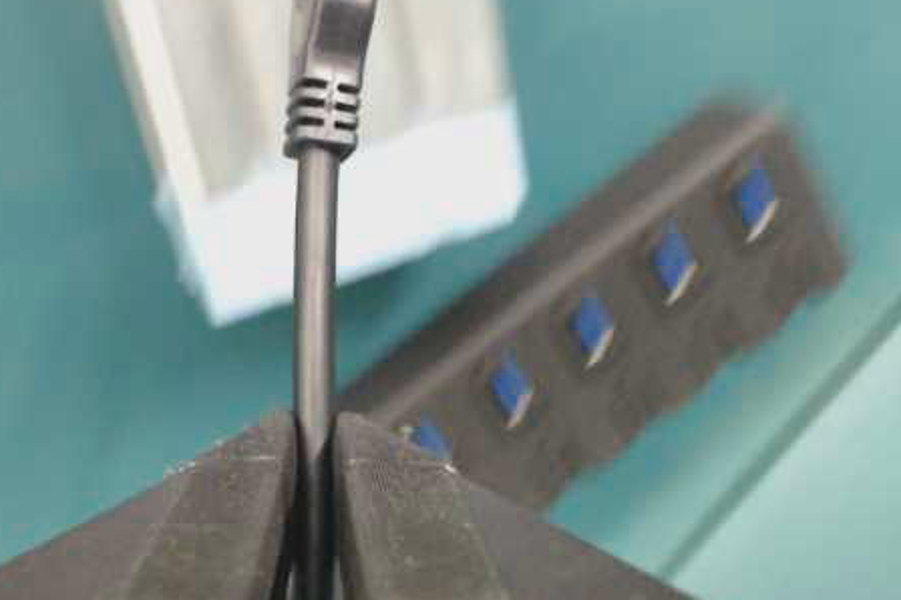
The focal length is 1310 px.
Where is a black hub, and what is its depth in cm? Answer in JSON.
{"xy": [626, 315], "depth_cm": 26.3}
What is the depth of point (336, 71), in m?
0.15
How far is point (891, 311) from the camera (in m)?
0.31
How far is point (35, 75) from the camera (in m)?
0.23
